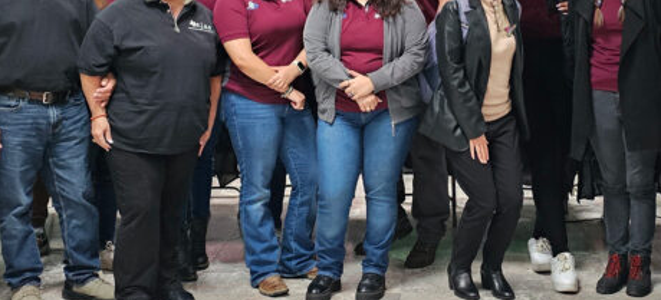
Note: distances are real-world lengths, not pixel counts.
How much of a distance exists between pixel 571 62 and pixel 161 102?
1.70m

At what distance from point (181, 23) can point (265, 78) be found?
384mm

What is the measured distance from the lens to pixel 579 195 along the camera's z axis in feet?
14.5

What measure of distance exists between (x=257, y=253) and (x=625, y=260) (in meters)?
1.58

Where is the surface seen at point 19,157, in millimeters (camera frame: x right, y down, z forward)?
(-1194, 19, 3713)

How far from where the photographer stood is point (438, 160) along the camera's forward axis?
3.83m

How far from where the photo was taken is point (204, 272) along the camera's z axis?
4295 mm

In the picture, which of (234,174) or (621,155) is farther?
(234,174)

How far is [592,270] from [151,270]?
194cm

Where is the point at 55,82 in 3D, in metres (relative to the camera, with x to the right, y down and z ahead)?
(-1.05, -0.27, 3.65)

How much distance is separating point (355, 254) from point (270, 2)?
1.39 metres

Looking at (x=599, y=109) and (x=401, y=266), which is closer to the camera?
(x=599, y=109)

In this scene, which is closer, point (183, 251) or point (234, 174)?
point (183, 251)

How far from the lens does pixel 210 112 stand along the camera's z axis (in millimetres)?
3713

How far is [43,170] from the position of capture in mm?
3859

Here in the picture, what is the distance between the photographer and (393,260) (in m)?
4.37

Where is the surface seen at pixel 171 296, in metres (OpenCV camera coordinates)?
(-0.62, 0.58, 3.77)

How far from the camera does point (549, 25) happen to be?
3839 millimetres

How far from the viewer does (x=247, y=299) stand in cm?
382

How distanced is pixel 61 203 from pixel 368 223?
1241 millimetres

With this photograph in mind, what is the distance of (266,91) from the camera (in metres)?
3.71
